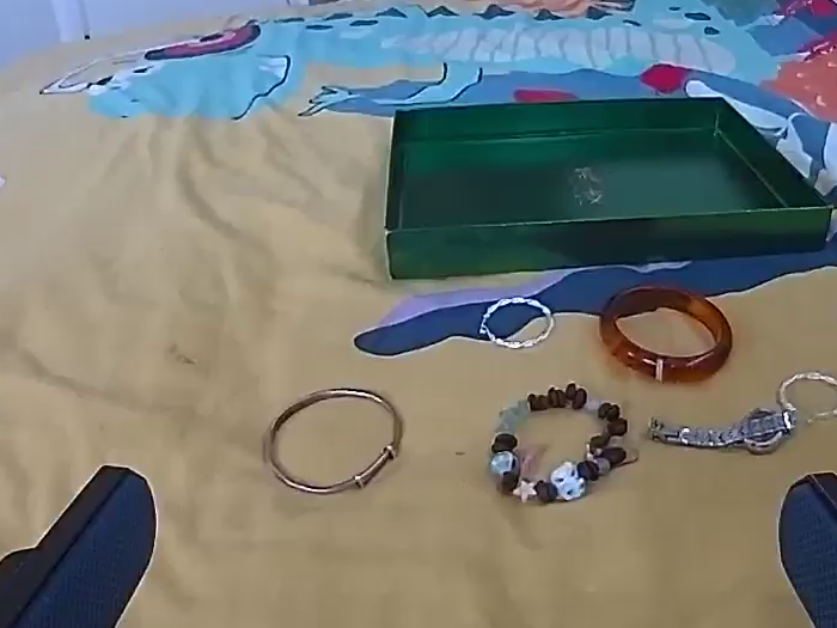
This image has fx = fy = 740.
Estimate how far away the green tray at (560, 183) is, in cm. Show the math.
Physical size ≈ 31.7 cm
Opposite edges: (387, 195), (792, 167)
Apparent size = √((792 − 387)² + (195 − 167)²) = 406 px
Distance from the camera = focal length × physical size / apparent size = 740 × 31.7 / 406 = 57.8 cm
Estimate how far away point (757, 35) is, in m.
0.92
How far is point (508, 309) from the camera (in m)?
0.43
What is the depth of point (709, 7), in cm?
108.2
